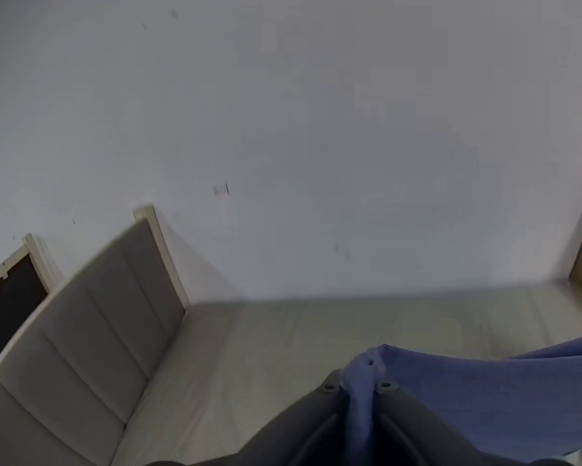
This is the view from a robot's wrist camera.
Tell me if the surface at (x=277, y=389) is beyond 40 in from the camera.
No
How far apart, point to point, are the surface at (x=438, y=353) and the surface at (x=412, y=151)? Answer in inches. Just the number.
21.2
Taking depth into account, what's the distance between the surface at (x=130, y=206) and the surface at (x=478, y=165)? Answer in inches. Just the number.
43.5
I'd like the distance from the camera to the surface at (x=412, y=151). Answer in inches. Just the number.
25.9
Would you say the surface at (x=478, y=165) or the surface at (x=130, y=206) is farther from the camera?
surface at (x=130, y=206)
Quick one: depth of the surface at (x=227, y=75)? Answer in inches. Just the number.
26.0
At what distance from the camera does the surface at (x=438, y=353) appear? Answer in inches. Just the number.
23.4
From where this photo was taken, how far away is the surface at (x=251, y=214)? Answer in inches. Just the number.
32.5
